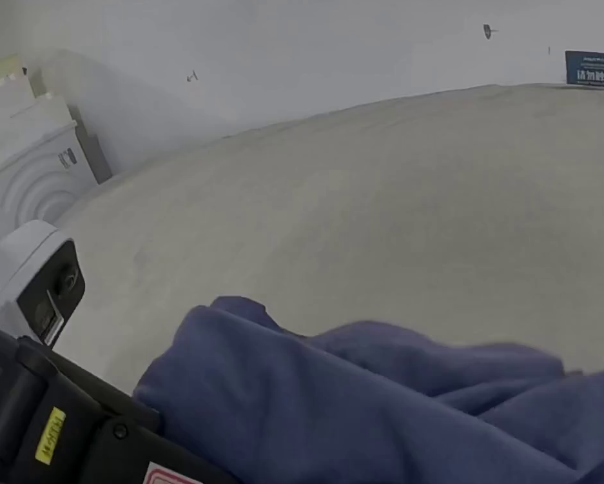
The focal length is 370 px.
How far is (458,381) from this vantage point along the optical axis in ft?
0.423

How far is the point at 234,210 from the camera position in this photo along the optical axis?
0.453 m

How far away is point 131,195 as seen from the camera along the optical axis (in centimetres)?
85.8

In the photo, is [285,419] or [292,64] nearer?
[285,419]

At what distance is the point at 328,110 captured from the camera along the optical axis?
117.1 centimetres

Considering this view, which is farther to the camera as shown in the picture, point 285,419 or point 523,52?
point 523,52

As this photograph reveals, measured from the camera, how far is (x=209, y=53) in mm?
1211

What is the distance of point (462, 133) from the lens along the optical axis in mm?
472

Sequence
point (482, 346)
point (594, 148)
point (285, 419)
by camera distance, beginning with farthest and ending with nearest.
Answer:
point (594, 148) → point (482, 346) → point (285, 419)

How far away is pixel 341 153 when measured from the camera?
20.67 inches

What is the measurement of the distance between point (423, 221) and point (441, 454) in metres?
0.216

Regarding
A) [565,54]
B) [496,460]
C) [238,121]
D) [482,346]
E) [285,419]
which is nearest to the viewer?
[496,460]

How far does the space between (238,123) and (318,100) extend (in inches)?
12.28

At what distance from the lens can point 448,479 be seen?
0.090 m

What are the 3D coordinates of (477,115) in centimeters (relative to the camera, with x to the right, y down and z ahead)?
(28.1, -23.1, 56.2)

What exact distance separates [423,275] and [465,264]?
0.030 m

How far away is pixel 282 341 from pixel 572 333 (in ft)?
0.477

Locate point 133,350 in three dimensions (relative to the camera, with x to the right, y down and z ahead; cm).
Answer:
(-13.9, 7.7, 27.1)

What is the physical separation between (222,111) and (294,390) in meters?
1.331

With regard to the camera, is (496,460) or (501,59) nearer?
(496,460)

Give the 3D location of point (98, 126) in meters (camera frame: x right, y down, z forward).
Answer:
(-0.949, -0.573, 1.542)

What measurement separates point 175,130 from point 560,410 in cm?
154.0

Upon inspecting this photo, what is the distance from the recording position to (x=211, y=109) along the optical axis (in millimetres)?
1320
